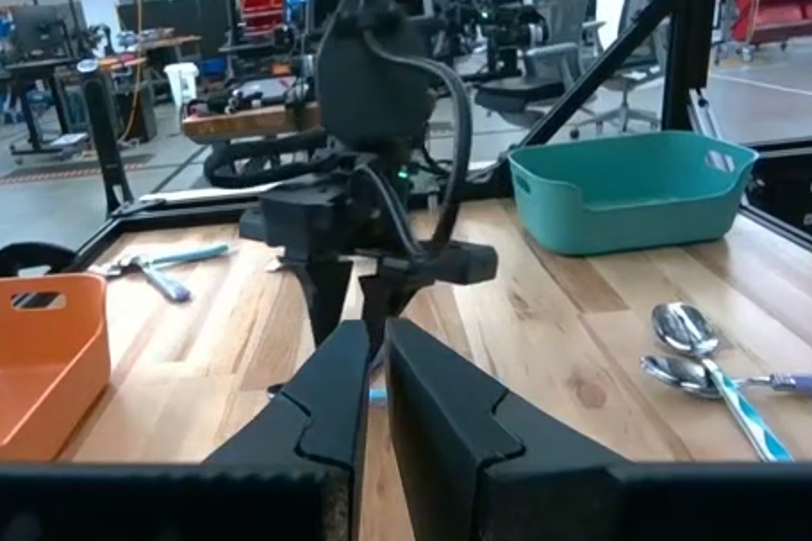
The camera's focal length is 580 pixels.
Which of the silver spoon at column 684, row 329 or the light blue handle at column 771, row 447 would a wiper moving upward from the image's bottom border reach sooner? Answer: the light blue handle
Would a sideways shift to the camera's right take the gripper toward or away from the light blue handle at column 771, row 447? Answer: toward
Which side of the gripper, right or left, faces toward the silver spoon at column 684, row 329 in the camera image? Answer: right
